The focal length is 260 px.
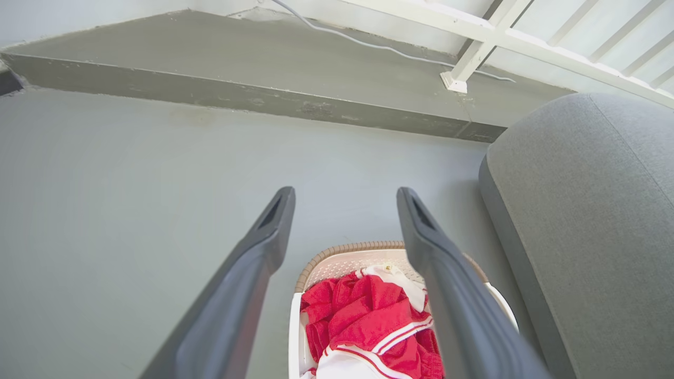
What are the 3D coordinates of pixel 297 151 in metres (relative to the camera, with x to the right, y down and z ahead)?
(-0.084, -0.063, 0.561)

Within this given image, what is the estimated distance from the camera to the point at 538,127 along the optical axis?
46.0 cm

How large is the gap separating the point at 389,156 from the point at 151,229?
506 millimetres

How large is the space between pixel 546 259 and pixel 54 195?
0.815 meters

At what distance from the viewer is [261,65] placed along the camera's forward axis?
0.563 metres

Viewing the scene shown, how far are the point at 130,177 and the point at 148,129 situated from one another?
4.22 inches

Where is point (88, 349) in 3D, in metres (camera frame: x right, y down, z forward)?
(-0.323, 0.220, 0.309)

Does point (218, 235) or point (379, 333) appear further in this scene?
point (218, 235)

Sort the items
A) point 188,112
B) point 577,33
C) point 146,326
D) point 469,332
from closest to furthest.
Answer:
point 469,332 < point 146,326 < point 188,112 < point 577,33

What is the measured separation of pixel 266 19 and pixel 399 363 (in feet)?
2.596

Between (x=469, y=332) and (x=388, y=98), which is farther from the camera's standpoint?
(x=388, y=98)

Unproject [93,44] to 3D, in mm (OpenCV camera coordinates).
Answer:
(-464, -261, 462)

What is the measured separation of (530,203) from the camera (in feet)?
1.497

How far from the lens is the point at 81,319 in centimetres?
32.1

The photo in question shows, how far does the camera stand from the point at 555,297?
403mm

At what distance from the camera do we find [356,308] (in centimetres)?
37.5

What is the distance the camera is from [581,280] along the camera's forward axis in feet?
1.203

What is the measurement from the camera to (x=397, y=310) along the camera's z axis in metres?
0.368

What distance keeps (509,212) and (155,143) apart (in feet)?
2.292

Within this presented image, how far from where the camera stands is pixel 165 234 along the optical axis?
40.5 cm

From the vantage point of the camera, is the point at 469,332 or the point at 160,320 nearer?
the point at 469,332

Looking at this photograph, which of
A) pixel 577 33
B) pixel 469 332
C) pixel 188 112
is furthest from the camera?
pixel 577 33

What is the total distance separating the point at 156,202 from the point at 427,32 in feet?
2.851
